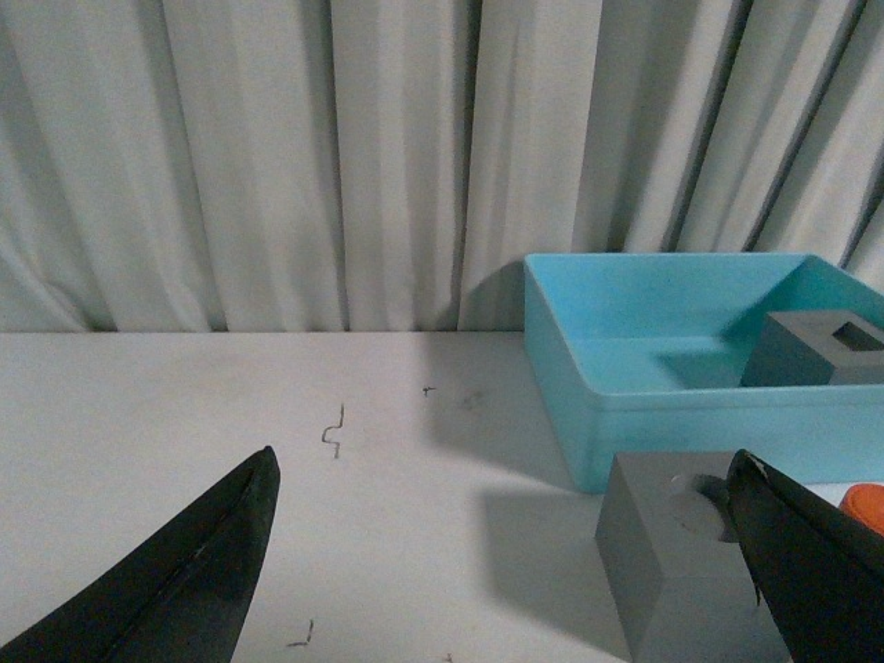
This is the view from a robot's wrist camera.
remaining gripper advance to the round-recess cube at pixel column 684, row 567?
102 millimetres

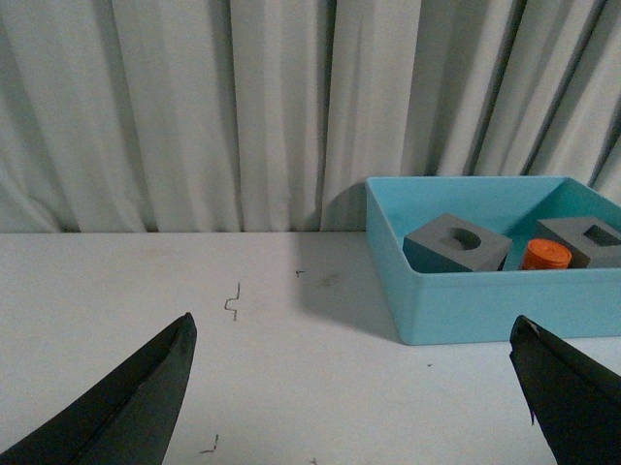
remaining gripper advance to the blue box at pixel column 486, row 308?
225 millimetres

